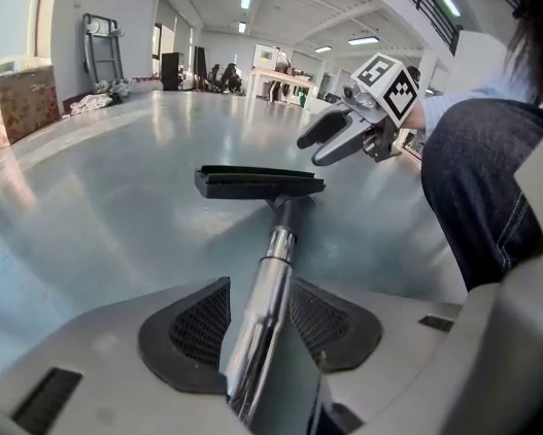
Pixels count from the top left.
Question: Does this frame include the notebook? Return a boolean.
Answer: false

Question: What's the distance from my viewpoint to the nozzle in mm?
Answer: 219mm

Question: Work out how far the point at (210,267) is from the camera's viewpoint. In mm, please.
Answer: 179mm

